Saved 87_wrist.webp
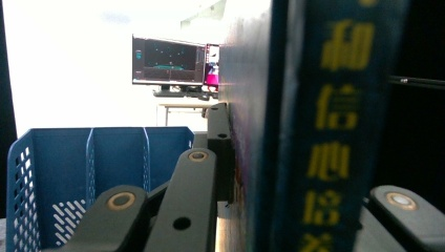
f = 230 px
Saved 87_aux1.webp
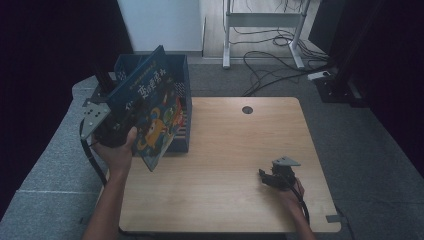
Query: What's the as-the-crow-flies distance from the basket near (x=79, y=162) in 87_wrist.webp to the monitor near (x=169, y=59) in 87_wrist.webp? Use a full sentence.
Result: The Euclidean distance from the basket near (x=79, y=162) in 87_wrist.webp to the monitor near (x=169, y=59) in 87_wrist.webp measures 60.2 inches.
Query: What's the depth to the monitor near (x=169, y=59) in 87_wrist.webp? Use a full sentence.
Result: The depth of the monitor near (x=169, y=59) in 87_wrist.webp is 70.4 inches.
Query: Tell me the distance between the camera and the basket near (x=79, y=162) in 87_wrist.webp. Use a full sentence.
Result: The basket near (x=79, y=162) in 87_wrist.webp appears at a camera distance of 15.1 inches.
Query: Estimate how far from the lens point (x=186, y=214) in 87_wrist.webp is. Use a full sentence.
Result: Point (x=186, y=214) in 87_wrist.webp has a depth from the camera of 2.2 inches.
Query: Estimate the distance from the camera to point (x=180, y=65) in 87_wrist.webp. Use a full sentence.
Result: The distance from the camera to point (x=180, y=65) in 87_wrist.webp is 73.0 inches.
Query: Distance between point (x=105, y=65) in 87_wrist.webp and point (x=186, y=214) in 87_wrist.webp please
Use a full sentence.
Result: Between point (x=105, y=65) in 87_wrist.webp and point (x=186, y=214) in 87_wrist.webp, the distance is 72.6 inches.
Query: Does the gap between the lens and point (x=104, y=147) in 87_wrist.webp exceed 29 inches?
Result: No
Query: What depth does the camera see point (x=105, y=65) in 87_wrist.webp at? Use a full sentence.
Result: Along the camera's viewing axis, point (x=105, y=65) in 87_wrist.webp is 64.5 inches out.
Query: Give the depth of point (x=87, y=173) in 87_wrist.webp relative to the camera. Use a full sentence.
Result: The range from the camera to point (x=87, y=173) in 87_wrist.webp is 12.6 inches.
